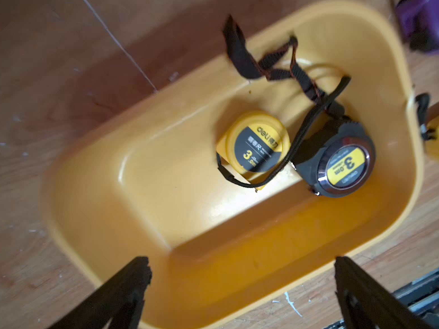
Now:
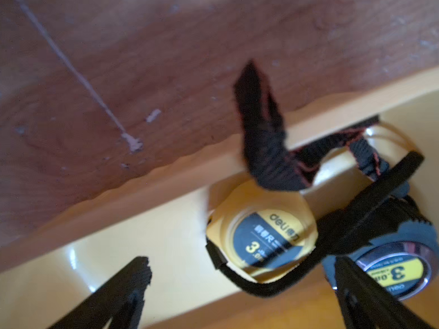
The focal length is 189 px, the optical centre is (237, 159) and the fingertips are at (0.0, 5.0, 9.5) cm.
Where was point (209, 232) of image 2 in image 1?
[218, 147]
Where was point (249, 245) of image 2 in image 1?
[245, 153]
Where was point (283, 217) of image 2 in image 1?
[265, 129]
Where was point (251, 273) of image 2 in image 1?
[249, 177]
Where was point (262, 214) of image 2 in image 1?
[251, 127]
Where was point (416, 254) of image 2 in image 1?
[355, 144]
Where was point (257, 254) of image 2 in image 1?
[251, 160]
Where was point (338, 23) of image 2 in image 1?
[287, 4]
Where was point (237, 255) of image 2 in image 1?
[237, 162]
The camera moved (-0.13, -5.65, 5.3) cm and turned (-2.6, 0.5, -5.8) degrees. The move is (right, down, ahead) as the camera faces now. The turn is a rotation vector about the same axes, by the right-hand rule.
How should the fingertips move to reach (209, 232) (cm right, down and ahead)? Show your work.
Same point in image 1: (218, 147)
Lens distortion: small
With the camera's turn undone = (218, 147) rotated by (2.6, -0.5, 5.8) degrees = (218, 136)
Shift in y = 136 - 232 = -96 px
Pixels from centre = 136 - 159 = -23 px
Depth = (focal length * move down - pixels from centre * move ahead) / shift = (189 * (-5.65) - (-23) * 5.3) / (-96) = (-1067.85 - (-121.9)) / (-96) = -945.95 / (-96) = 9.9 cm
Right of the camera: about -1.4 cm
Down from the camera: about 3.6 cm
From the fingertips = (right, down, depth) - fingertips = (-1.4, 3.6, 9.9) - (0.0, 5.0, 9.5) = (-1.4, -1.4, 0.4) cm
Would the fingertips close on that exact spot? maybe
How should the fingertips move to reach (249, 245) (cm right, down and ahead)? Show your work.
Same point in image 1: (245, 153)
Lens distortion: small
With the camera's turn undone = (245, 153) rotated by (2.6, -0.5, 5.8) degrees = (244, 145)
Shift in y = 145 - 245 = -100 px
Pixels from centre = 145 - 159 = -14 px
Depth = (focal length * move down - pixels from centre * move ahead) / shift = (189 * (-5.65) - (-14) * 5.3) / (-100) = (-1067.85 - (-74.2)) / (-100) = -993.65 / (-100) = 9.9 cm
Right of the camera: about 0.7 cm
Down from the camera: about 4.2 cm
From the fingertips = (right, down, depth) - fingertips = (0.7, 4.2, 9.9) - (0.0, 5.0, 9.5) = (0.7, -0.8, 0.4) cm
Would the fingertips close on that exact spot? maybe
